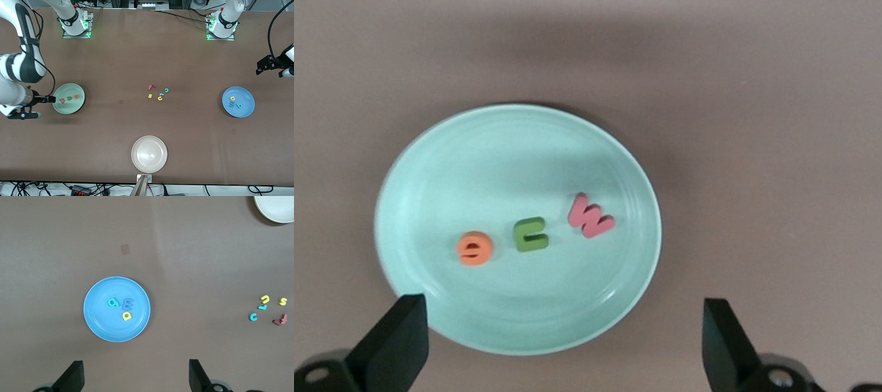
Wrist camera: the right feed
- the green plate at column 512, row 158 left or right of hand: left
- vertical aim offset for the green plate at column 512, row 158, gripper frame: up: 23 mm
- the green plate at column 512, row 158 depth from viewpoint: 334 mm
